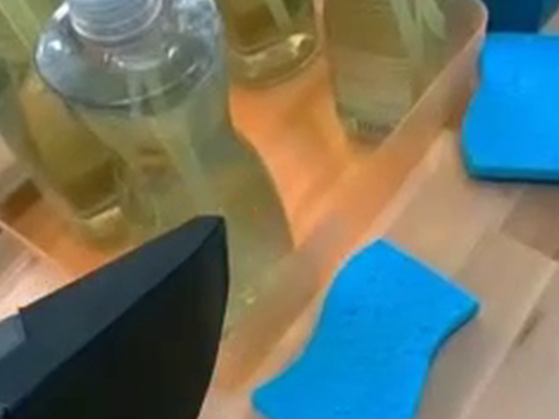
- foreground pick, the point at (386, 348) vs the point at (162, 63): The point at (162, 63)
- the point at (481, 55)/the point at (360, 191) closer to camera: The point at (360, 191)
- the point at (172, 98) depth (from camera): 26.4 centimeters
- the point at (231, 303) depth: 36.4 centimeters
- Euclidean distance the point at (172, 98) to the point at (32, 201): 23.5 centimeters
